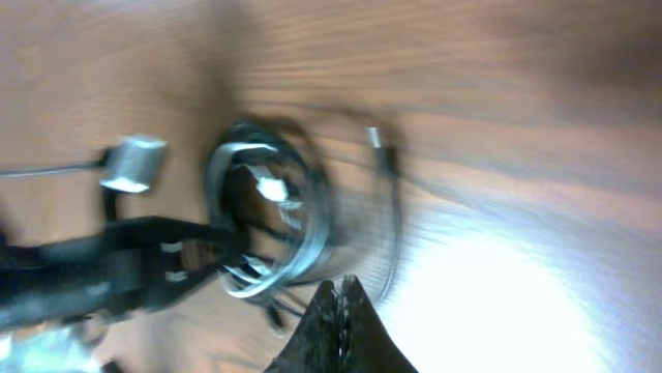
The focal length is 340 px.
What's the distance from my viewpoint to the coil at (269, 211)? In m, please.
Roughly 0.280 metres
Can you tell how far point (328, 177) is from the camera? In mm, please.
Roughly 236 millimetres
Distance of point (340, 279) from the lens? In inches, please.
Roughly 9.5 inches
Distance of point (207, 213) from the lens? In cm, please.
Roughly 33.3 centimetres
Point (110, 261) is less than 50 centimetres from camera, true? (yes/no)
Yes
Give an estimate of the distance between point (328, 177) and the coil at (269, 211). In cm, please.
Roughly 7.1 centimetres
